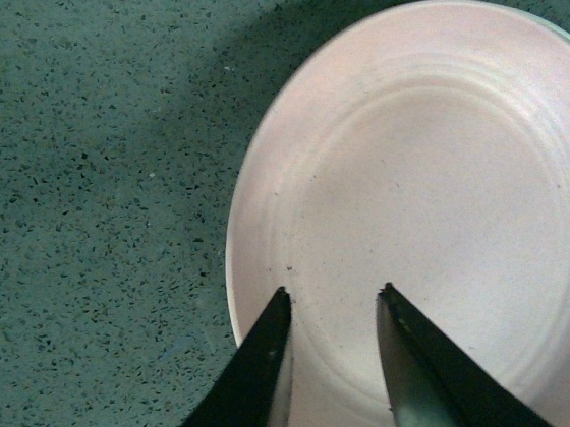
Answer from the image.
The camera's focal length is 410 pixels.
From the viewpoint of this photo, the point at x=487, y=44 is 7 inches away.
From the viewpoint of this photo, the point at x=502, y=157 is 8 inches away.
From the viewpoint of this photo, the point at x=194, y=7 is 8 inches away.
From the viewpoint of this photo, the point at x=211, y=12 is 8 inches away.
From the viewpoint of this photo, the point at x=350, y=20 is 8 inches away.
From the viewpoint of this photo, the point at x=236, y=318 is 6 inches away.
